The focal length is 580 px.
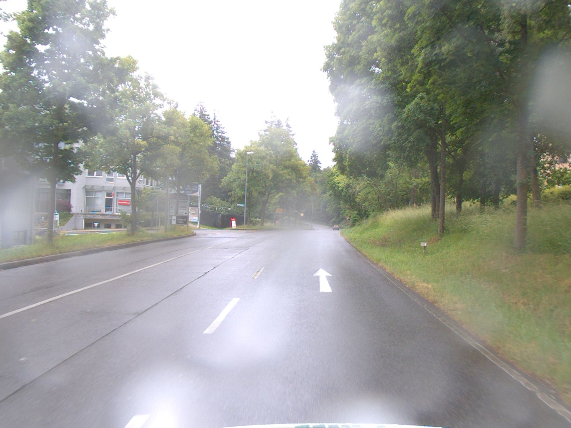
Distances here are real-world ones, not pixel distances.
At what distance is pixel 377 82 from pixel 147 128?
13.0m

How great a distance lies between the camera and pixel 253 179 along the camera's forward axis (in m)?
70.3

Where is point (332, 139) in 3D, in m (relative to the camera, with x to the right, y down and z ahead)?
(2.77, -4.14, 33.55)

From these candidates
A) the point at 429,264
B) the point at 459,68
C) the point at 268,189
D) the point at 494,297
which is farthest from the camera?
the point at 268,189

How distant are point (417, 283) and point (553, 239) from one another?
11.5 ft

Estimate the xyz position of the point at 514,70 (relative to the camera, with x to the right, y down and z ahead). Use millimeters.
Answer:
(5413, -3243, 13360)

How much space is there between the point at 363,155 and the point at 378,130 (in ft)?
28.6

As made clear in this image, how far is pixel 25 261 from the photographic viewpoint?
52.7 feet

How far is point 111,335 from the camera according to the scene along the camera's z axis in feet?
23.7

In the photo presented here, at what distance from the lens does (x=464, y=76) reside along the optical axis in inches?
602

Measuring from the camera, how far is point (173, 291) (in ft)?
35.9

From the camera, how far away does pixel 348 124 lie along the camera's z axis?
33883mm

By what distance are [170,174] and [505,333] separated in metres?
29.4

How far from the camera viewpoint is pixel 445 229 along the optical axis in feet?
80.4

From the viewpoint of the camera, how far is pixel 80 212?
2717 inches

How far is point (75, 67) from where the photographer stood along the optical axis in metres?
20.9

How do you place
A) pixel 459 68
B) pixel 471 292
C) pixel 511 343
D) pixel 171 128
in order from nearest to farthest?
pixel 511 343 → pixel 471 292 → pixel 459 68 → pixel 171 128

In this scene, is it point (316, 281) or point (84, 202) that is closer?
point (316, 281)

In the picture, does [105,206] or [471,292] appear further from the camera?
[105,206]

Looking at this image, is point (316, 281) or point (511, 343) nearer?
point (511, 343)

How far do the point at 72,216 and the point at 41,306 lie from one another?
59503 mm

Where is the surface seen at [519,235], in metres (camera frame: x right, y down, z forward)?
(5.97, 0.53, 14.47)

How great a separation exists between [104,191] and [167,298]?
63.9 meters
